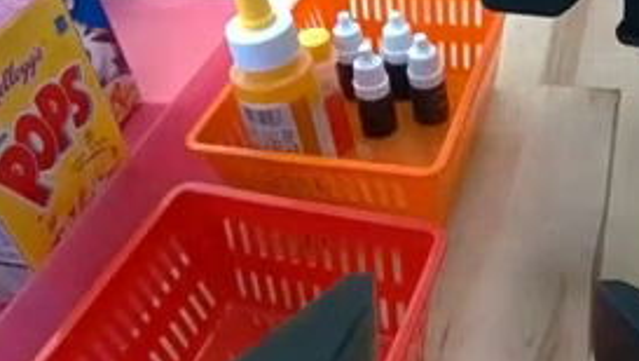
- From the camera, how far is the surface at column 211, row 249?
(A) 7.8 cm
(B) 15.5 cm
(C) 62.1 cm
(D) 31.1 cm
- (D)
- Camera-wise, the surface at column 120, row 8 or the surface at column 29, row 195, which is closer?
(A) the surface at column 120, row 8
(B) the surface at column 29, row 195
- (B)
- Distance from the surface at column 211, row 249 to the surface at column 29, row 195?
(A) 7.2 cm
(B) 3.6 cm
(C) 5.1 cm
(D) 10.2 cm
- (A)
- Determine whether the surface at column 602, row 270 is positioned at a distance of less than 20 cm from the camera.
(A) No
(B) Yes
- (A)
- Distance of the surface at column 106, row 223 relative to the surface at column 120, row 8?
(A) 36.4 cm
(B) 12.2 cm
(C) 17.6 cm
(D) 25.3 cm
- (C)
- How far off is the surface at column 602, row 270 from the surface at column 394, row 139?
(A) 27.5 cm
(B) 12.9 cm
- (B)
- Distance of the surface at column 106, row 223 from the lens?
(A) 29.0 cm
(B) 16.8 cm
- (A)
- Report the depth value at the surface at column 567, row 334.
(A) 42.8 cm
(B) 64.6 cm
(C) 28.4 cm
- (C)
